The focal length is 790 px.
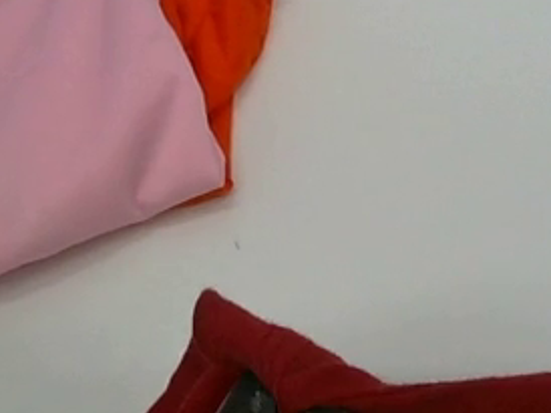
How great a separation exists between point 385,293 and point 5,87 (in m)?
0.249

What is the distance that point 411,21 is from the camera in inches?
21.58

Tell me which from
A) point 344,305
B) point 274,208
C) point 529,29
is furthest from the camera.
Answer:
point 529,29

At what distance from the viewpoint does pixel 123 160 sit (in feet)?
1.488

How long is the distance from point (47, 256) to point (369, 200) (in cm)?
19.6

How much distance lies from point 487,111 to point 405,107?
0.052 metres

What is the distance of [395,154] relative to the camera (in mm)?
493

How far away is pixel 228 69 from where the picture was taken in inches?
20.36

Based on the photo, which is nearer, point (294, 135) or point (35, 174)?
point (35, 174)

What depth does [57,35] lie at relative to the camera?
0.486 m

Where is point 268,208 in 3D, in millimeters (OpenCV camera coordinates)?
(-4, 2, 482)

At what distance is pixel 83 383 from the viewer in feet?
1.429

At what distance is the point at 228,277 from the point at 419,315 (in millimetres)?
113

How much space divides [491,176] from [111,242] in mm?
233

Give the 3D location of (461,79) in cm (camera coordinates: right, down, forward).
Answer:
(12.1, -8.1, 51.8)

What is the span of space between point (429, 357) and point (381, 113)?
167 mm

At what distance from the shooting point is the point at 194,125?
0.465m

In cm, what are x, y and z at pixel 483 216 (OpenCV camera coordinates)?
(12.3, 0.6, 46.2)

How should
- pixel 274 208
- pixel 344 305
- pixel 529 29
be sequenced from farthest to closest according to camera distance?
pixel 529 29 > pixel 274 208 > pixel 344 305

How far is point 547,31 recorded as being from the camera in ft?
1.744

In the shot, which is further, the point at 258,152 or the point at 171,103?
the point at 258,152

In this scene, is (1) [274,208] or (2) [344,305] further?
(1) [274,208]

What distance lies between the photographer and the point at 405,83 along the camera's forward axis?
1.708 feet
